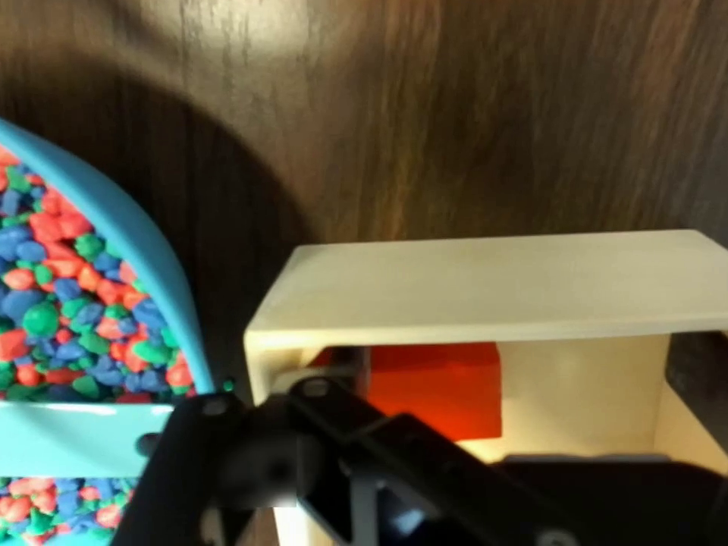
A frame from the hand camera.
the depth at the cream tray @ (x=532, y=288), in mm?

That's 142 mm.

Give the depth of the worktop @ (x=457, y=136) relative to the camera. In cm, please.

About 16.8 cm.

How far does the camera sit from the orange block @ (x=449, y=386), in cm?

About 16.4 cm from the camera.

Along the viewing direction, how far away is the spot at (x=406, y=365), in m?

Close to 0.165 m.

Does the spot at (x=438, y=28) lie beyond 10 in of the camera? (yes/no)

no

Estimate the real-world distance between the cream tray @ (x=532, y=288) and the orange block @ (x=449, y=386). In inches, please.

The distance is about 1.6 in.

